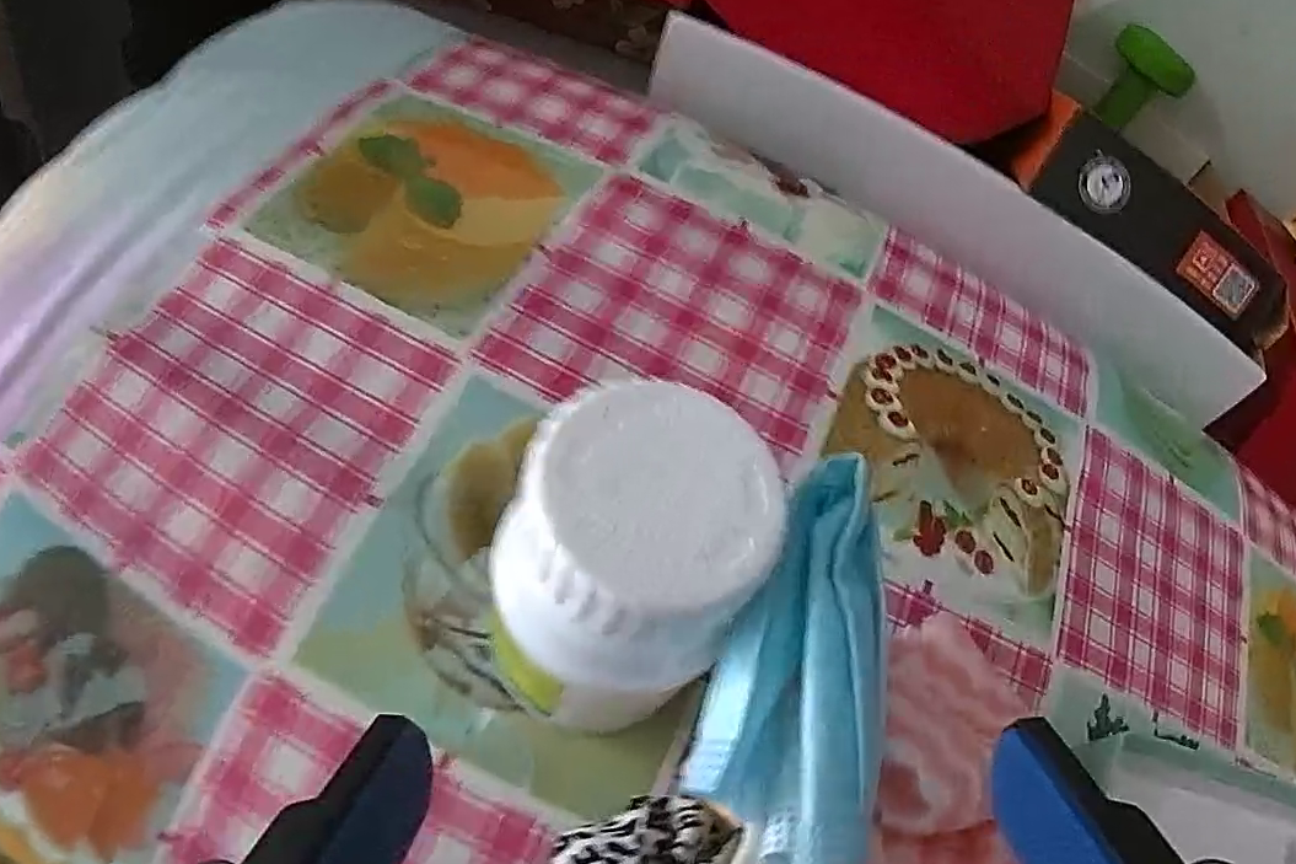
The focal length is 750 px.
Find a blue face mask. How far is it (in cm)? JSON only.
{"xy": [786, 747], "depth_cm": 13.7}
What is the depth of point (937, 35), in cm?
30.5
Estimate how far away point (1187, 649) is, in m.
0.287
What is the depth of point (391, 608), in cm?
21.0
